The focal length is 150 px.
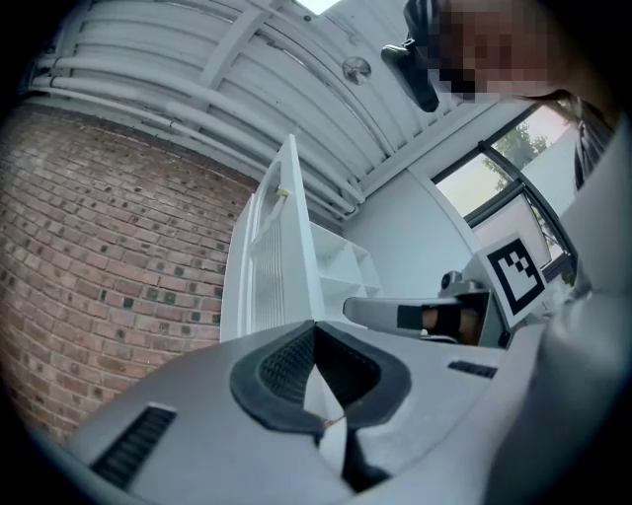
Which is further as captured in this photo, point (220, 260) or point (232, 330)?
point (220, 260)

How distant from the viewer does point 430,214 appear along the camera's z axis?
1183mm

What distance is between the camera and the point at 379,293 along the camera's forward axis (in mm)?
1047

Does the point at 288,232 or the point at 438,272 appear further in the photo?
the point at 438,272

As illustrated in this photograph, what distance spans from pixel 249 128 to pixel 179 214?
1.028 metres

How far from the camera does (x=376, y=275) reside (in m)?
1.116

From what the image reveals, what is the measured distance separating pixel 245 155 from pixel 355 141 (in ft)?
3.698

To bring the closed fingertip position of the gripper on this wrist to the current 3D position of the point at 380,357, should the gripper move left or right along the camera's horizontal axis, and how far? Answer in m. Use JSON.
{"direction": "right", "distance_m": 0.023}

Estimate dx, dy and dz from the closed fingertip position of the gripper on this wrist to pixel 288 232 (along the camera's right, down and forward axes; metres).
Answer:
(-0.045, -0.081, 0.101)

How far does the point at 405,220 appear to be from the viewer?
4.468 feet

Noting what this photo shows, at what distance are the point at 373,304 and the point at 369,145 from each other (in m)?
1.868

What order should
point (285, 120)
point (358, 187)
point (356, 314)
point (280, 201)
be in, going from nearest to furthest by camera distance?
1. point (356, 314)
2. point (280, 201)
3. point (285, 120)
4. point (358, 187)

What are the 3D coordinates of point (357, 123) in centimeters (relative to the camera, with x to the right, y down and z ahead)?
(43.0, -127.8, 119.1)

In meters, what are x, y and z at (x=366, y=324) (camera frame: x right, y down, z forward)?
(0.044, 0.062, 0.116)

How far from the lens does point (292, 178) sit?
26.4cm

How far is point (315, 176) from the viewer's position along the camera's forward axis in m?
1.630

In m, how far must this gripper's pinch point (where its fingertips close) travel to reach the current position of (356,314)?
0.033

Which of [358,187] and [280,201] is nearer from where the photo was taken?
[280,201]

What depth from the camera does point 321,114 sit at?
1.089 m

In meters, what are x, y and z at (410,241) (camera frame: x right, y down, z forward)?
(0.907, -0.095, 1.276)

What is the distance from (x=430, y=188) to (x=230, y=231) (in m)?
1.773

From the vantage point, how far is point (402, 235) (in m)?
1.354

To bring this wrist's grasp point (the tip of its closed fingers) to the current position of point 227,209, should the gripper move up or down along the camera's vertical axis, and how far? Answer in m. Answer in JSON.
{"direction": "up", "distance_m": 0.315}

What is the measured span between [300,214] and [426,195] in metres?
1.620

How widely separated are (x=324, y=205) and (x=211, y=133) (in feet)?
3.960

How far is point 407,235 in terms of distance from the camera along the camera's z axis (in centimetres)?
131.2

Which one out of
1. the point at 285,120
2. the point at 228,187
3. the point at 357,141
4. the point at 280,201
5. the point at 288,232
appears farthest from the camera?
the point at 357,141
